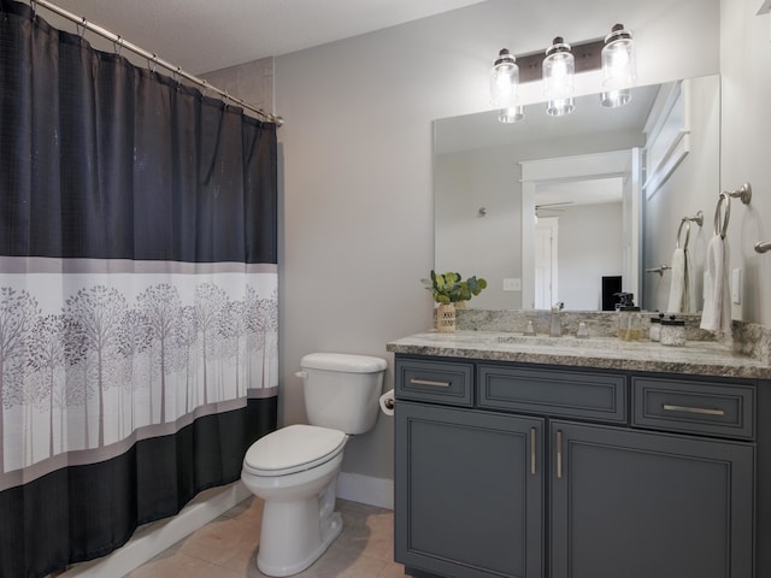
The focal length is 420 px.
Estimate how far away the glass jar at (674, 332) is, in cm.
158.9
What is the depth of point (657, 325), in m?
1.696
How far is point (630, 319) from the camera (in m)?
1.744
